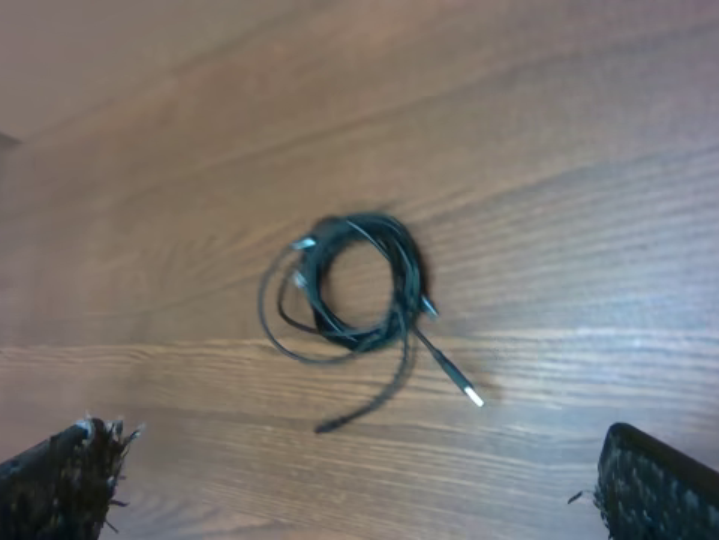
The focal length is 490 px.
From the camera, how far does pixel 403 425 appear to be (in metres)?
0.392

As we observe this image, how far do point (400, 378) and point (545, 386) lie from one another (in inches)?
4.52

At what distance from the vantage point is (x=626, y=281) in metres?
0.326

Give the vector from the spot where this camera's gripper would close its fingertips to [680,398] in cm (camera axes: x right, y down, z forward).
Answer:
(19.9, 4.5, 20.2)

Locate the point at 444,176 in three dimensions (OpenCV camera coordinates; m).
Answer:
(0.073, -0.081, 0.416)

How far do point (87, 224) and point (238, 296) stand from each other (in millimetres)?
347

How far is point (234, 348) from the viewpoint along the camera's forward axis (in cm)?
50.8

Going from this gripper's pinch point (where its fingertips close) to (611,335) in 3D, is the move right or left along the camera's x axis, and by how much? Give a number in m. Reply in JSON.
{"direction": "right", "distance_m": 0.169}

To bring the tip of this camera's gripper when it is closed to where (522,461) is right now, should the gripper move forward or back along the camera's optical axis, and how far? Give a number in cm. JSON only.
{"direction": "forward", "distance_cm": 24.4}

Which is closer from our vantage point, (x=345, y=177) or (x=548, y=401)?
(x=548, y=401)

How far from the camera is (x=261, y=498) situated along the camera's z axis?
0.452m

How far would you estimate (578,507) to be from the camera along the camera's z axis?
31.5cm

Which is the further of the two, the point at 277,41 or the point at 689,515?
the point at 277,41

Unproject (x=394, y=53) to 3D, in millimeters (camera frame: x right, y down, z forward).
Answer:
(35, -212, 474)

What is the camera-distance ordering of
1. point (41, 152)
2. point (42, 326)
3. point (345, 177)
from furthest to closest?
point (41, 152) > point (42, 326) > point (345, 177)

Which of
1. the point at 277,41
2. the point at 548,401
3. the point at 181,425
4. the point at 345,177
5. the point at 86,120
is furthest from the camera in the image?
the point at 86,120

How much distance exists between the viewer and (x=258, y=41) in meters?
0.589

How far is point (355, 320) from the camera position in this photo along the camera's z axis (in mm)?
435

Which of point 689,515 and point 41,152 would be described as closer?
point 689,515

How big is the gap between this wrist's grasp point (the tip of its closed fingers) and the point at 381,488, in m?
0.328

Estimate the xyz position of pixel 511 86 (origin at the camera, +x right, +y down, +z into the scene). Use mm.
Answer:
(127, -153, 400)

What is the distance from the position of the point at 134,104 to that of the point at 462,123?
527mm

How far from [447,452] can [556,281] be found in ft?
0.498

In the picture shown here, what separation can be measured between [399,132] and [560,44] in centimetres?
15.1

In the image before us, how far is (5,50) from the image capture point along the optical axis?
2.143 ft

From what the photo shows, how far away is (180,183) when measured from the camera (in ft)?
2.014

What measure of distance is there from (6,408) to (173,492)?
40.1 centimetres
